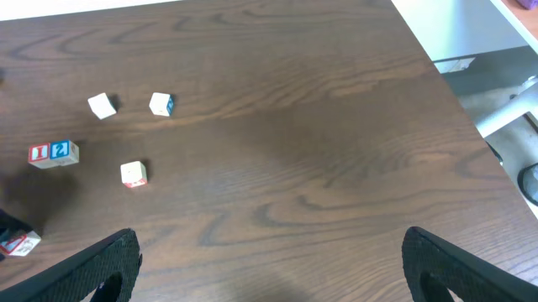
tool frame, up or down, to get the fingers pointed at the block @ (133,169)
down
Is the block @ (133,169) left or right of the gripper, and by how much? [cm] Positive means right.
-21.6
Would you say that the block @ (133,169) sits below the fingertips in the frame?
no
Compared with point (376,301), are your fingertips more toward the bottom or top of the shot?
top
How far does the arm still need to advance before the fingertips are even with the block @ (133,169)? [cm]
31.0
